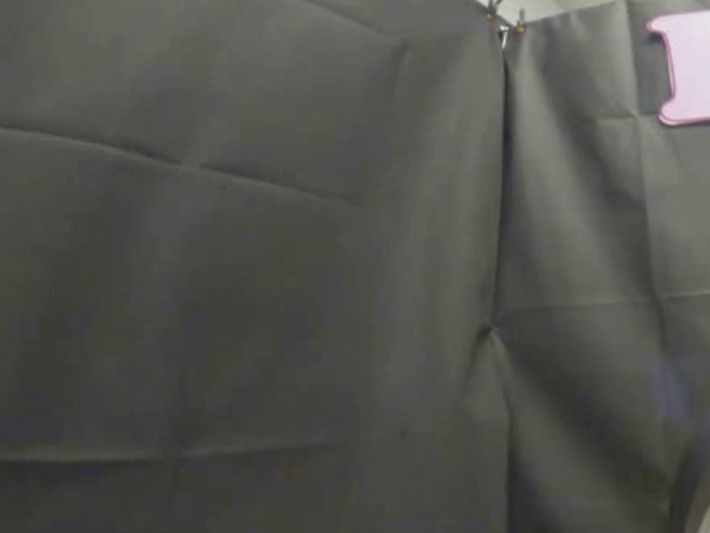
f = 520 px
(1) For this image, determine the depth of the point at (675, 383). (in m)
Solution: approx. 0.733 metres
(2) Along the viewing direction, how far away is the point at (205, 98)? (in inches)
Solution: approx. 29.7 inches
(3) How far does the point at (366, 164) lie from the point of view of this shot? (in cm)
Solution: approx. 93.1 centimetres
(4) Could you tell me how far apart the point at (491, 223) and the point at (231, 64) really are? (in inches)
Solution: approx. 26.5 inches
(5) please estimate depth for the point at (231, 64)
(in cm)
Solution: approx. 78.8 centimetres
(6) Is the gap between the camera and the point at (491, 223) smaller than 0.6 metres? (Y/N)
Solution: N
